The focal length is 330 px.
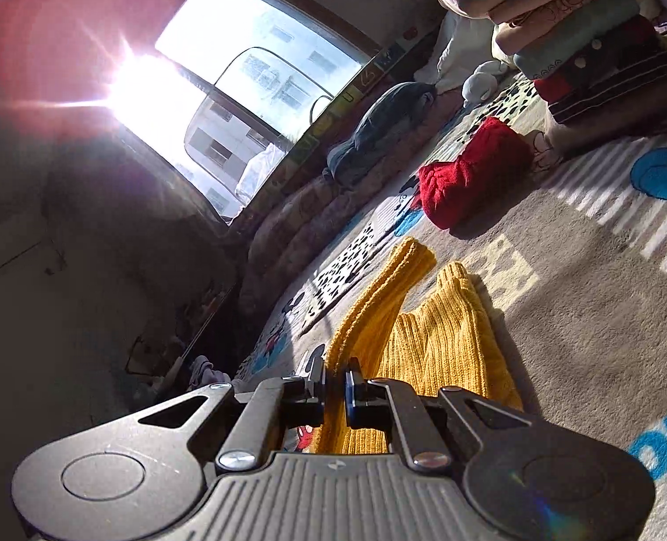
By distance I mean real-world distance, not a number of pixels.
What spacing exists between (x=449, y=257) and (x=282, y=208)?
1237 millimetres

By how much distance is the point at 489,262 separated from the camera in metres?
0.357

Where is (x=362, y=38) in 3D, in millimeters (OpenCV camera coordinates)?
(151, -1219, 1410)

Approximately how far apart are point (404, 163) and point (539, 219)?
909 mm

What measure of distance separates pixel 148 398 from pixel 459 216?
173.1cm

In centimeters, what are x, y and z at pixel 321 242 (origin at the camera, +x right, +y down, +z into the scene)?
(-5.0, -11.6, 136.6)

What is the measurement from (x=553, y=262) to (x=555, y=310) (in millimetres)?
57

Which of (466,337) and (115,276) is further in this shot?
(115,276)

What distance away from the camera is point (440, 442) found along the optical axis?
0.060 m

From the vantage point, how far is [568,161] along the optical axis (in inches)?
12.70

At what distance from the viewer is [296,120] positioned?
171.8cm

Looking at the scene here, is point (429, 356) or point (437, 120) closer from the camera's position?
point (429, 356)

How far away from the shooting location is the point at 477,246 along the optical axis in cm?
39.6

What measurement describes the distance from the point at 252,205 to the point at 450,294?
1.639 meters

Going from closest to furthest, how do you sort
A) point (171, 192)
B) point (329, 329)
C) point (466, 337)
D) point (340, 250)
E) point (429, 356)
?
point (466, 337)
point (429, 356)
point (329, 329)
point (340, 250)
point (171, 192)

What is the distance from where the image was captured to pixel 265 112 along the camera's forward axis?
1718mm

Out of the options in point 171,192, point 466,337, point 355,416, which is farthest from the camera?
point 171,192

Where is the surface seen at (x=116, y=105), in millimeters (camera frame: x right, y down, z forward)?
(-1494, -1163, 1708)

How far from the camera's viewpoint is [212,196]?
1.853m

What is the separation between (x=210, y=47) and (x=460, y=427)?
2.183 m

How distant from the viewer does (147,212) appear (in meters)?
1.885

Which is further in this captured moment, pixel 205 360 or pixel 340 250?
pixel 340 250

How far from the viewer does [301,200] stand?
4.795 feet
